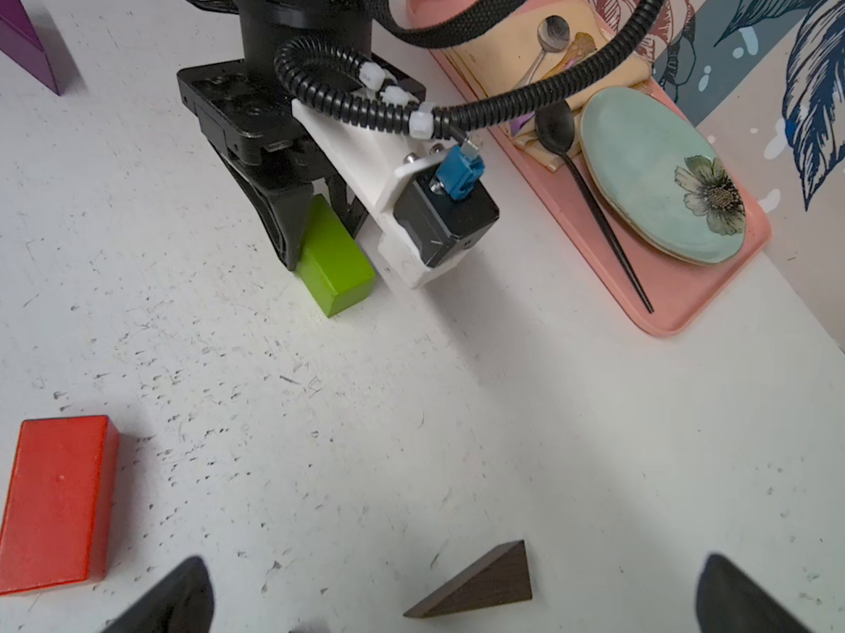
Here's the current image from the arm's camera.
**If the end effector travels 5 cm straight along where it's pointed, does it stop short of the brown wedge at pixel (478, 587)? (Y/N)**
Y

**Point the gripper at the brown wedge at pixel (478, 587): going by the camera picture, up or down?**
down

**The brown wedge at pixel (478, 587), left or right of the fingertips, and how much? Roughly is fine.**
1 cm right

